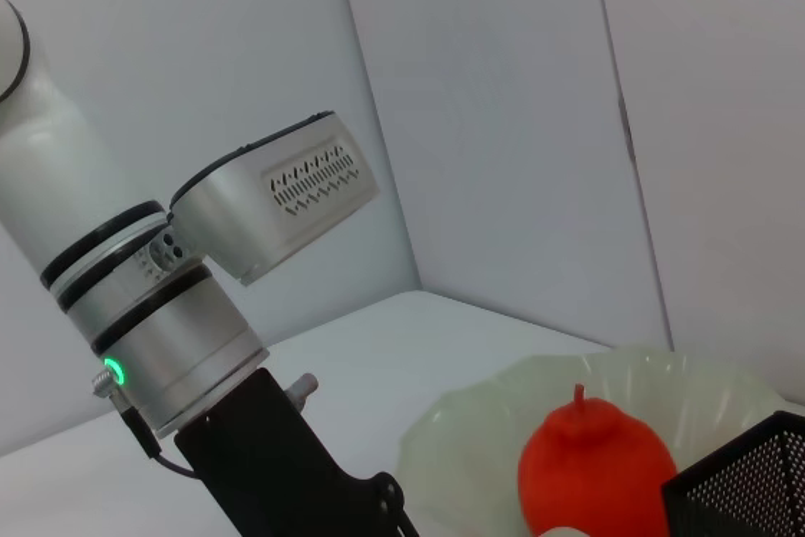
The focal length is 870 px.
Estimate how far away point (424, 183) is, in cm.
92.0
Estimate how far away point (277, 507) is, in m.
0.362
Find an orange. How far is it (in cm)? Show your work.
Position in the image: (593, 468)
Endpoints: (520, 460), (672, 460)
Span in pixels = 672 - 520 = 152 px
Actual span ≈ 8.1 cm
Depth = focal length × actual span / span in pixels = 870 × 8.1 / 152 = 46.4 cm
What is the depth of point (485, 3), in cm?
72.2
